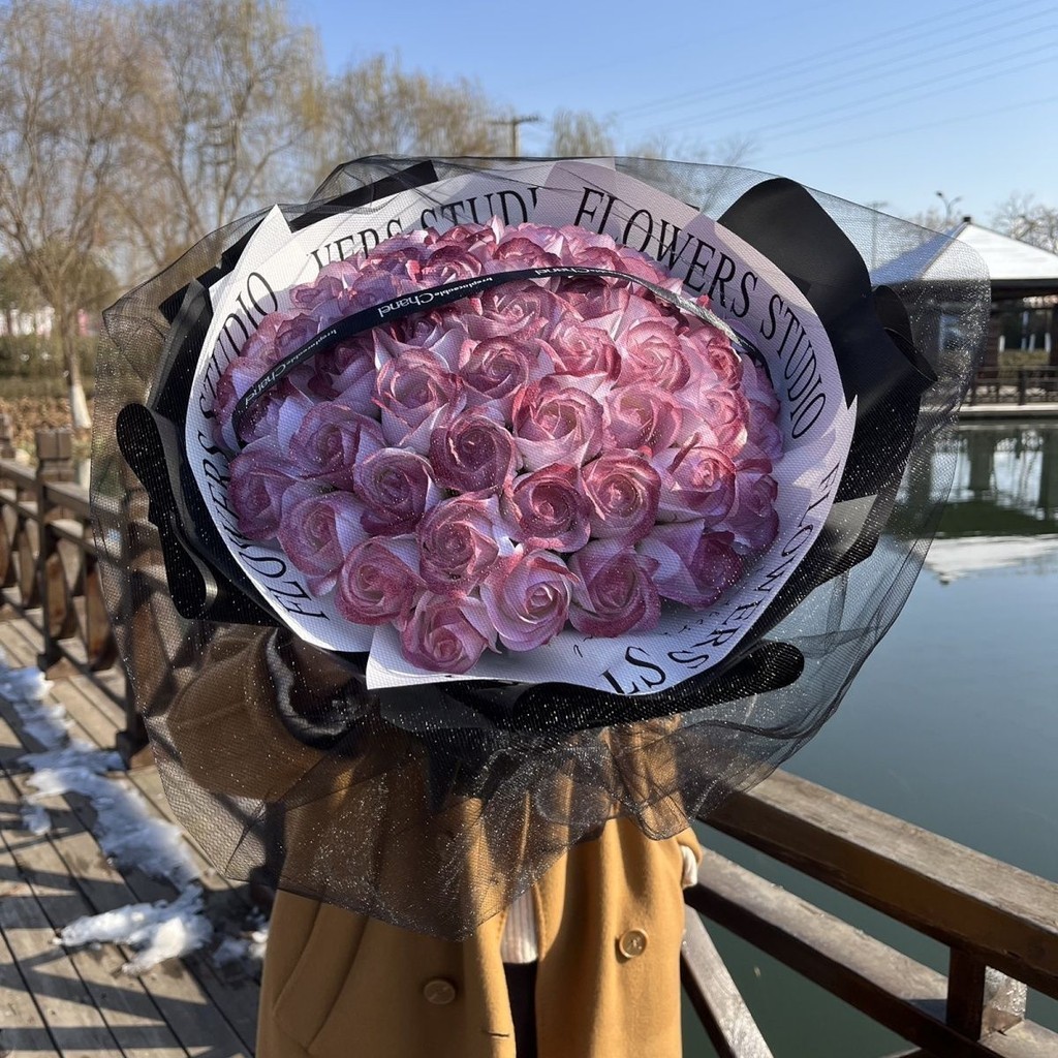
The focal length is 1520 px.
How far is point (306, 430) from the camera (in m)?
1.13
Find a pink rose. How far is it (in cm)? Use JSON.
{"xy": [691, 562], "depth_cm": 111.5}
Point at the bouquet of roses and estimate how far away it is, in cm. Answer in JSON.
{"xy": [518, 508], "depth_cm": 107.5}
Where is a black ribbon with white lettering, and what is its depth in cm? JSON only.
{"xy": [447, 299], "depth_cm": 115.1}
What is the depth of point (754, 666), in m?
1.09
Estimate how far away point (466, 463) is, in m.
1.08
